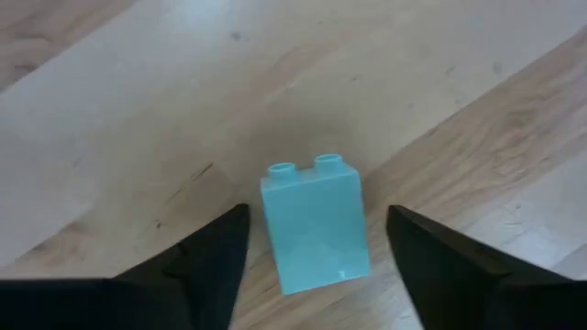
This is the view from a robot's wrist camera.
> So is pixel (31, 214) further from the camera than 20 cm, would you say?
nope
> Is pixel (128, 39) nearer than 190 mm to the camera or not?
yep
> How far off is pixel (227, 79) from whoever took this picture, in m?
Around 0.096 m.
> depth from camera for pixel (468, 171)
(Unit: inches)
It's roughly 4.7 in from the lens.
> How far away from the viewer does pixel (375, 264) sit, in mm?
Around 126 mm.
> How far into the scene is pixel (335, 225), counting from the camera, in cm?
Estimated at 8.8 cm.
